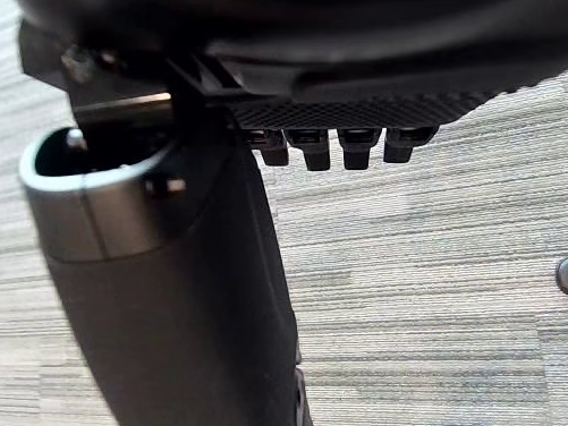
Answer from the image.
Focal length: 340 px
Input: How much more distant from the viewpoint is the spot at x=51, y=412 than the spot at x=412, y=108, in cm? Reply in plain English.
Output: The spot at x=51, y=412 sits 62.4 cm further back.
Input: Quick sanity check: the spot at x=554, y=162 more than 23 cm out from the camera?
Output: yes
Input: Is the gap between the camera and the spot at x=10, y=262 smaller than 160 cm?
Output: yes
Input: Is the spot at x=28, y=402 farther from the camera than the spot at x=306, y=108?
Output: yes
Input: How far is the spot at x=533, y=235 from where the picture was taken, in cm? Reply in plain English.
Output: It's roughly 46.9 cm from the lens.
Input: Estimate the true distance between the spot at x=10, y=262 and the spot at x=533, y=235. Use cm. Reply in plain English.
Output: My estimate is 97.2 cm.
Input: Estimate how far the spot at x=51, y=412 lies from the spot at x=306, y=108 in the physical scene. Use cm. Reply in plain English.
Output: Close to 86.5 cm.
